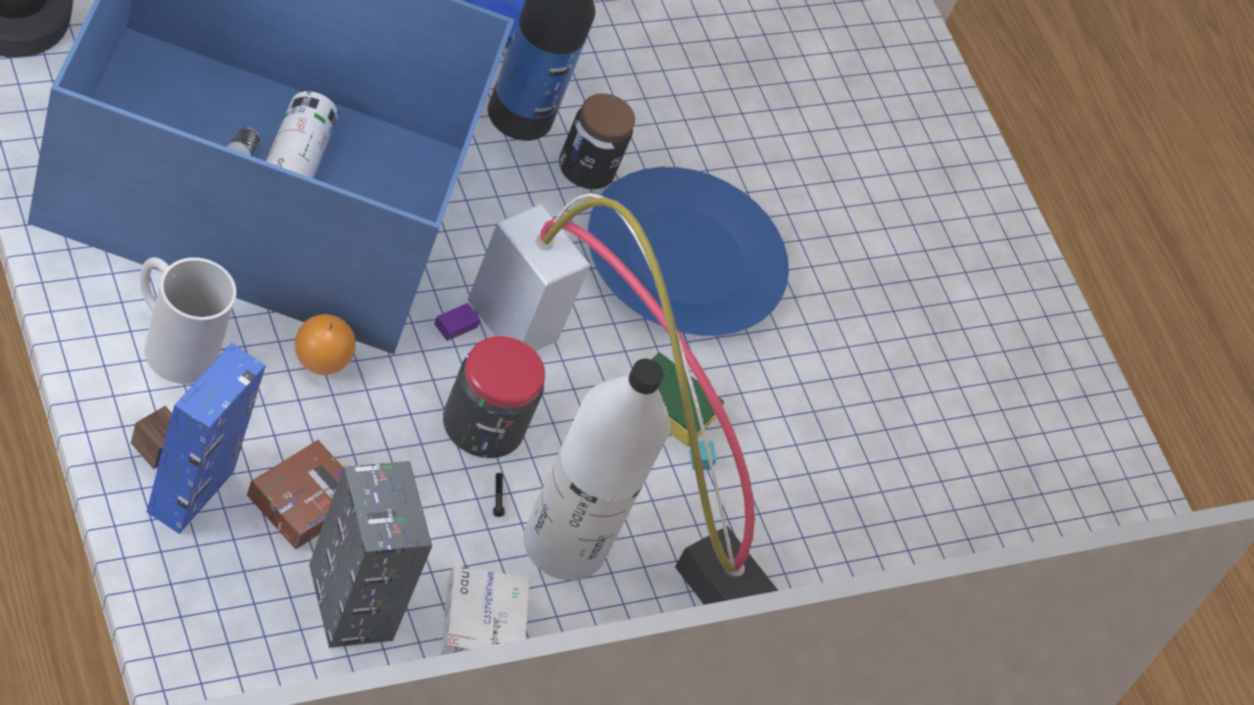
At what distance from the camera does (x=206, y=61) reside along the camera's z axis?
3.18 meters

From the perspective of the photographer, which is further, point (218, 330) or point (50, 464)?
point (50, 464)

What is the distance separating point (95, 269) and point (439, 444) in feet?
1.30

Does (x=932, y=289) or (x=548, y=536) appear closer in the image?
(x=548, y=536)

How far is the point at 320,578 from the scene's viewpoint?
2.81 m

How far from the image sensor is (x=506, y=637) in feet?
9.29

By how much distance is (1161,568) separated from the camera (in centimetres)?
309.1

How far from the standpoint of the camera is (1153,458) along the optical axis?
10.574 feet

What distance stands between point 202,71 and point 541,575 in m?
0.70

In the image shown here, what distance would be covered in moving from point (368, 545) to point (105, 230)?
0.52 m

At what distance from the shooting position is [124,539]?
2.81 m

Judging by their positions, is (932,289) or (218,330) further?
(932,289)

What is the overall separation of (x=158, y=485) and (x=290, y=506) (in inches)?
5.36

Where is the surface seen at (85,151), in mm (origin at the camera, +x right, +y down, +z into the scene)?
(-537, -200, 2886)

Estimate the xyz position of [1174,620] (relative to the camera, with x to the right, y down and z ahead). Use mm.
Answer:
(609, 298, 3238)

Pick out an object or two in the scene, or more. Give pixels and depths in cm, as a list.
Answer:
- mug [186, 316]: 284.4 cm
- box [369, 553]: 266.9 cm

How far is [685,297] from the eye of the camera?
3.17 metres

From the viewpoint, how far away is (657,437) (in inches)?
108.27
